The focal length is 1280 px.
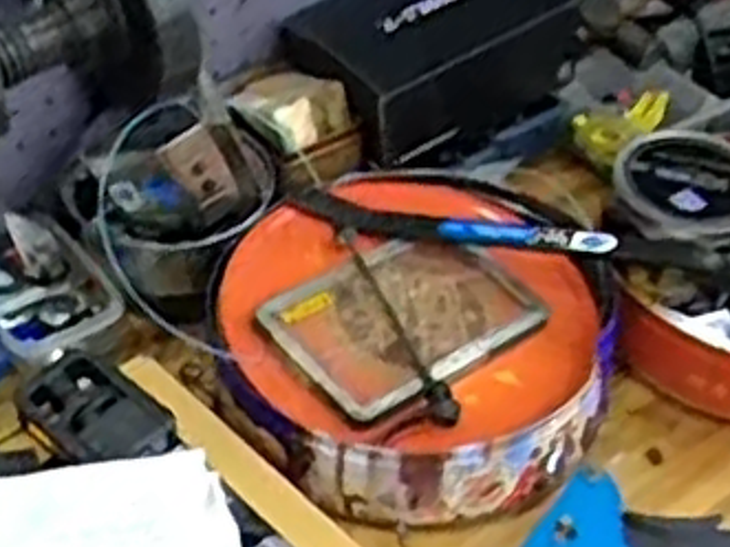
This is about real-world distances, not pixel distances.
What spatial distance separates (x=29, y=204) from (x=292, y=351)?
0.269 meters

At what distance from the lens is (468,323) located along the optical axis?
927 millimetres

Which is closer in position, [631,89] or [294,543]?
[294,543]

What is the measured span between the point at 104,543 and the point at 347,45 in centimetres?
49.6

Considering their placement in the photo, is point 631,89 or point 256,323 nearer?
point 256,323

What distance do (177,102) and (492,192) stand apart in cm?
26.0

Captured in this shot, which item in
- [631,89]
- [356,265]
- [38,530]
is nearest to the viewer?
[38,530]

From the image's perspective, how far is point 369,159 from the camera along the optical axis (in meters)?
1.068

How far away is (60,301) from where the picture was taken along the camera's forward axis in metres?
1.012

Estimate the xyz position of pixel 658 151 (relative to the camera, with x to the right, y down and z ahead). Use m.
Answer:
(0.235, -0.097, 1.050)

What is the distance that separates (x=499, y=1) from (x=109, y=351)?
0.434 metres

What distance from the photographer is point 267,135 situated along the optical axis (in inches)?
39.53

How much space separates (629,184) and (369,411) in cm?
31.9

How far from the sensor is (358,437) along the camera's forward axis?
0.829 metres

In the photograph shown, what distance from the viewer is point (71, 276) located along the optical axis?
3.327 feet

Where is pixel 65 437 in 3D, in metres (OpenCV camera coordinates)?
(-0.199, 0.108, 0.835)

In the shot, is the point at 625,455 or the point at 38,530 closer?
the point at 38,530

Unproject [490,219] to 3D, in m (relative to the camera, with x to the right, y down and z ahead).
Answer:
(0.095, -0.040, 0.985)

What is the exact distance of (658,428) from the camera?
0.978 meters

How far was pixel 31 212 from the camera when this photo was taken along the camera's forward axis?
1011 millimetres

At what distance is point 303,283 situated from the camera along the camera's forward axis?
92.7 centimetres

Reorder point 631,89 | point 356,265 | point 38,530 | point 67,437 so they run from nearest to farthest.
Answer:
point 38,530, point 67,437, point 356,265, point 631,89

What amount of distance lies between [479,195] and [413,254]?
0.101 m
